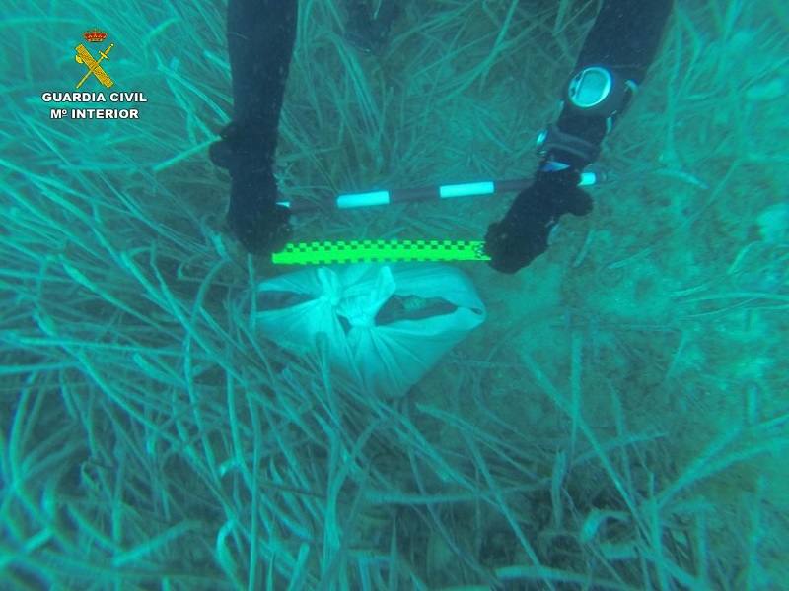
Question: Please compute the straight-line distance between the yellow and green measuring tape seen at <380, 251> and the black and white striped rod seen at <434, 194>.
Options: 15.2 centimetres | 33.7 centimetres | 22.6 centimetres
Answer: 15.2 centimetres

Question: Let me know the depth of the black and white striped rod.
Options: 58.7 centimetres | 334.8 centimetres | 187.4 centimetres | 104.9 centimetres
Answer: 104.9 centimetres

Question: what depth is the black diving glove seen at <251, 194> at
Options: 91.5 centimetres | 167.5 centimetres | 50.0 centimetres | 27.3 centimetres
Answer: 91.5 centimetres

Question: Which is nearer to the camera, would you say: the spot at pixel <466, 103> or the yellow and green measuring tape?
Options: the yellow and green measuring tape | the spot at pixel <466, 103>
Answer: the yellow and green measuring tape

Question: What's nearer the camera in this picture, the spot at pixel <326, 113> or the white plastic bag?
Options: the spot at pixel <326, 113> | the white plastic bag
Answer: the white plastic bag

